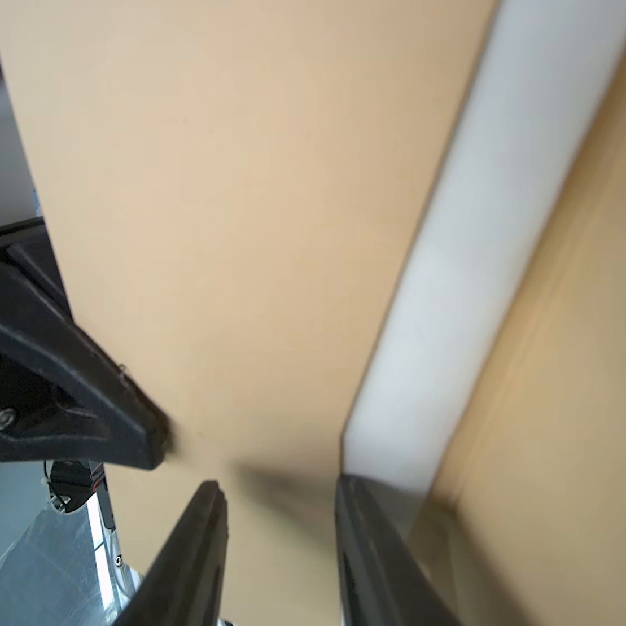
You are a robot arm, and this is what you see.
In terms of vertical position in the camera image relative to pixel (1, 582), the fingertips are further up.
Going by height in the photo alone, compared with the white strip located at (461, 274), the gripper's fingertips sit lower.
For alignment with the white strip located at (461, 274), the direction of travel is right.
